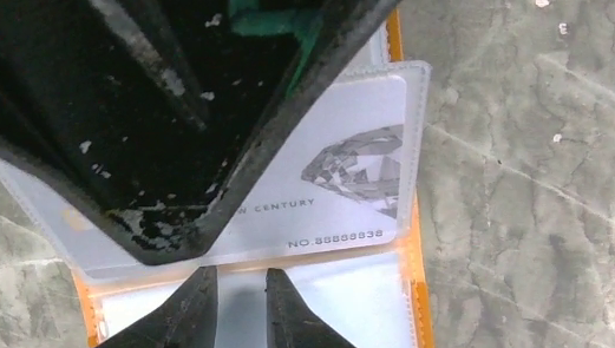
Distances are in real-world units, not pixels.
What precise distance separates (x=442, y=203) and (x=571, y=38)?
0.054 meters

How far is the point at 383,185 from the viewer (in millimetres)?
134

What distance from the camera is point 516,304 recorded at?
0.160 meters

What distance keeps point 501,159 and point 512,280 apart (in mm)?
38

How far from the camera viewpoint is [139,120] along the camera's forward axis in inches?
2.45

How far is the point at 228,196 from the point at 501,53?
3.91 inches

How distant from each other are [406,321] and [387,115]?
0.070 metres

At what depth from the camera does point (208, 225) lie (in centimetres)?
8.0

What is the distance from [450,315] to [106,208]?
0.120 meters

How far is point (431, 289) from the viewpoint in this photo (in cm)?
15.7

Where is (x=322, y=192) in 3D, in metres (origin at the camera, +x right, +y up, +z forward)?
(0.004, -0.005, 0.133)

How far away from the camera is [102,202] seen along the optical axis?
0.073 meters

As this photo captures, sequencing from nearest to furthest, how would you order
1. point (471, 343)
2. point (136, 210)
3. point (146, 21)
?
point (146, 21) < point (136, 210) < point (471, 343)

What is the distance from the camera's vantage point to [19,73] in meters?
0.055

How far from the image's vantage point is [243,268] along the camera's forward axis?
0.149m

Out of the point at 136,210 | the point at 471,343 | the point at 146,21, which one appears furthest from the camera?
the point at 471,343

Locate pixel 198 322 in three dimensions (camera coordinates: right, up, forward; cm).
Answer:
(-2.2, -3.0, 9.9)

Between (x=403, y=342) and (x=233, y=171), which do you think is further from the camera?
(x=403, y=342)

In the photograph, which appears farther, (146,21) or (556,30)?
(556,30)

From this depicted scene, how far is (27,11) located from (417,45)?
110 millimetres

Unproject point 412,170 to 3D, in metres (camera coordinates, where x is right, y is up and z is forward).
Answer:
(0.026, 0.001, 0.132)

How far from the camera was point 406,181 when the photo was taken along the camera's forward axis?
0.134 m

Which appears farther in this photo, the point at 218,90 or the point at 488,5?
the point at 488,5
